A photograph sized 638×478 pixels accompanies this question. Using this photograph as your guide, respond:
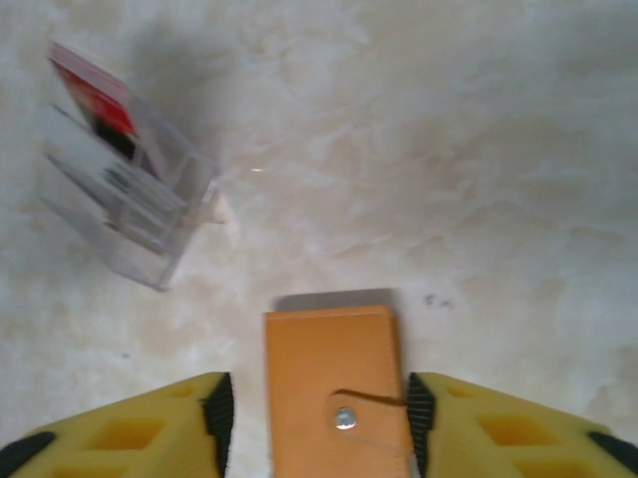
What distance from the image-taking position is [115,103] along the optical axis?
196 millimetres

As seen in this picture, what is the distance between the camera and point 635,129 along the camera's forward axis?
155mm

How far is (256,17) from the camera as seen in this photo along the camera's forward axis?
250mm

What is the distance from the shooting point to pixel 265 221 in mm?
237

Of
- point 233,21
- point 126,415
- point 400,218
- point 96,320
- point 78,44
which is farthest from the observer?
point 78,44

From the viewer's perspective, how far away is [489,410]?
7.0cm

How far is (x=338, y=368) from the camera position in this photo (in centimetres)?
19.3

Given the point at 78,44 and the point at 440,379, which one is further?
the point at 78,44

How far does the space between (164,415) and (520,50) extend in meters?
0.199

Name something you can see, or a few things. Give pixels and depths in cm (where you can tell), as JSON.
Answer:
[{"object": "clear box", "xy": [135, 214]}, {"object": "closed orange card holder", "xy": [333, 377], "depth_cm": 19.4}, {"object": "pale marbled table", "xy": [468, 148], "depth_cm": 18.5}]

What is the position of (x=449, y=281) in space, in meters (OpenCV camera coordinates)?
(0.061, 0.018, 0.185)

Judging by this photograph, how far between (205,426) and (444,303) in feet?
0.449

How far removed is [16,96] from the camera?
0.390 meters

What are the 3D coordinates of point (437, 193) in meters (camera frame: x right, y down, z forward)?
(0.057, -0.024, 0.190)

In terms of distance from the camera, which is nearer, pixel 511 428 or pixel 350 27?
pixel 511 428

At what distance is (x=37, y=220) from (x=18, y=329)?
0.341 ft

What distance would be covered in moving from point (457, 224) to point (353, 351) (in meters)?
0.078

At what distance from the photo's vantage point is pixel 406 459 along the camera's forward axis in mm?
177
